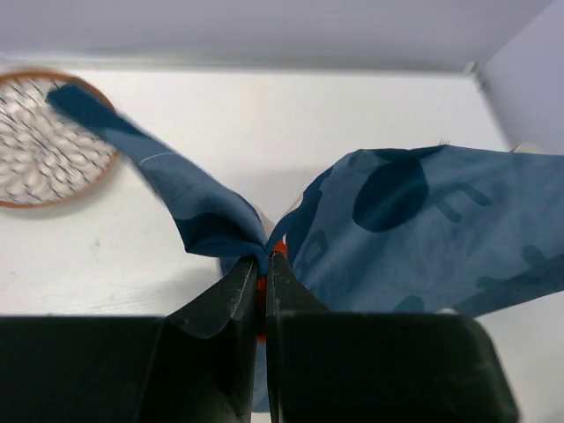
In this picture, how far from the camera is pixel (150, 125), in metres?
0.525 metres
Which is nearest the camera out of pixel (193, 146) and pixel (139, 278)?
pixel (139, 278)
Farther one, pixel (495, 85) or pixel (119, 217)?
pixel (495, 85)
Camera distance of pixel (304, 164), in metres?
0.579 metres
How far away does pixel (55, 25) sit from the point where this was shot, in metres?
0.492 metres
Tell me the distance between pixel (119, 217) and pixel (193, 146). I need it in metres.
0.154 metres
